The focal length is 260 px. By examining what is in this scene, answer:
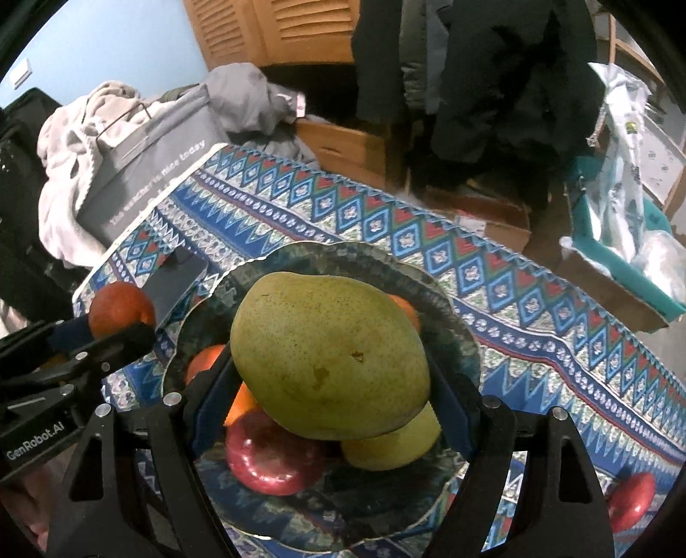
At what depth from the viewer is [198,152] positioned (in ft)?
1.353

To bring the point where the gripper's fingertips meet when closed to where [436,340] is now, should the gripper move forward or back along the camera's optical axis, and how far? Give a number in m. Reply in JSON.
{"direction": "forward", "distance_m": 0.051}

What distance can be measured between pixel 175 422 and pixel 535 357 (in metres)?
0.239

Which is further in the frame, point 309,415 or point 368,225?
point 368,225

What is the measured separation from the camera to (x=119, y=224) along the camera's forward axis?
35.6 cm

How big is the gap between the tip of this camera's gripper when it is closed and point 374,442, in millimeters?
64

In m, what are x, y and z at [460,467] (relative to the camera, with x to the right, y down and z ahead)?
(0.096, 0.141, 0.142)

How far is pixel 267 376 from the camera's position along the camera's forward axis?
0.083m

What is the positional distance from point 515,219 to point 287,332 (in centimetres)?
64.7

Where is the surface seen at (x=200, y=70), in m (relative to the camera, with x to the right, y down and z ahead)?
(-0.524, -0.828, 0.714)

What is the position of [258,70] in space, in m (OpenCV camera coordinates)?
(-0.209, -0.588, 0.561)

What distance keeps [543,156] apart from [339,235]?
435mm

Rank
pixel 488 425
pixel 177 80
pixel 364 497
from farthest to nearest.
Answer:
pixel 177 80 > pixel 364 497 > pixel 488 425

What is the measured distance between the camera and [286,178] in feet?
1.088

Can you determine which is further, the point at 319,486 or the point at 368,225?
the point at 368,225

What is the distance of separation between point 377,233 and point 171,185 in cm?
36.4

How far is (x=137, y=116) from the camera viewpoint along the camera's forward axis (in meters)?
0.351

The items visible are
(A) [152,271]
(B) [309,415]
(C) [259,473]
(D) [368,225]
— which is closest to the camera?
(B) [309,415]

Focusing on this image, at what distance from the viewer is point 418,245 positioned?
0.253 meters

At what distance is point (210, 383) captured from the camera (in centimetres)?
8.0

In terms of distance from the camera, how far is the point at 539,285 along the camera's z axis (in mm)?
202

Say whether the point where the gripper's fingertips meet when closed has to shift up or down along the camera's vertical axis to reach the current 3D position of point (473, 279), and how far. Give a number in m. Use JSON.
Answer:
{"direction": "up", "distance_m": 0.035}

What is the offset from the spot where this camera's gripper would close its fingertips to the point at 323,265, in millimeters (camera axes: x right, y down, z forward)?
(-9, -48, 122)

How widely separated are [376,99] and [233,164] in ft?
0.991

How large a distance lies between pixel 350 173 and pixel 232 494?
0.825m

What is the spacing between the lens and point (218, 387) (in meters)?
0.081
